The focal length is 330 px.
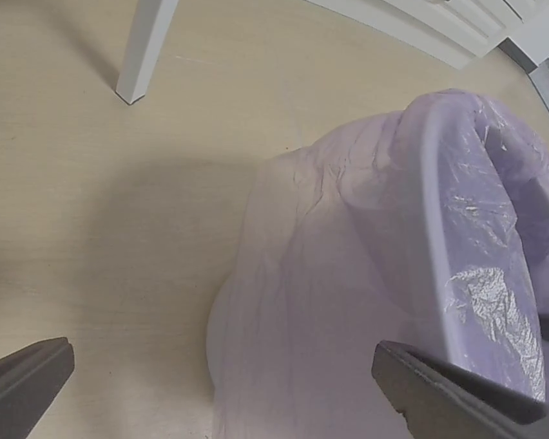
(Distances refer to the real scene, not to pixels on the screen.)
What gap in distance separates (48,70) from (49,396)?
353 millimetres

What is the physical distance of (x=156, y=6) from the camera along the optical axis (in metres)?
0.226

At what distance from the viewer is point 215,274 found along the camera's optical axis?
0.321 m

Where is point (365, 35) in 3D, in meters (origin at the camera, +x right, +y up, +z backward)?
(0.224, 0.423, -0.707)

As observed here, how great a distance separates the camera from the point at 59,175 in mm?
267

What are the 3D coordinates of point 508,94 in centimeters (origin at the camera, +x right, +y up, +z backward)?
(109.3, 53.2, -132.3)

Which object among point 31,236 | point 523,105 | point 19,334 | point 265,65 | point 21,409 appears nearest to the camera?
point 21,409

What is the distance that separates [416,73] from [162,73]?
0.674 meters

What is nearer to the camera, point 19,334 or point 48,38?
point 19,334

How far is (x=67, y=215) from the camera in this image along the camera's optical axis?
26.1 cm

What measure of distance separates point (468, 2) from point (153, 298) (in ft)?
3.094

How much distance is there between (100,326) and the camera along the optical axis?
0.815 feet

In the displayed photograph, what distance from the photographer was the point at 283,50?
0.516m

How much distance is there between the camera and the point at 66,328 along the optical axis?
9.16 inches

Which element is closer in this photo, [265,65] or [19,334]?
[19,334]

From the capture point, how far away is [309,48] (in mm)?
559

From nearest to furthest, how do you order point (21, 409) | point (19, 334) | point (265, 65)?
point (21, 409) < point (19, 334) < point (265, 65)

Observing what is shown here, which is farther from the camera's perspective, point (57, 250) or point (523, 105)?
point (523, 105)

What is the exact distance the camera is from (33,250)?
0.774ft

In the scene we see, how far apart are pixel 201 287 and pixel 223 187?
113 mm

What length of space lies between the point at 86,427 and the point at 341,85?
59.3 centimetres

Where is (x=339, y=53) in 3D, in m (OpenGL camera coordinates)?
(0.137, 0.323, -0.610)

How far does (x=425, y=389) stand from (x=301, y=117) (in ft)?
1.443
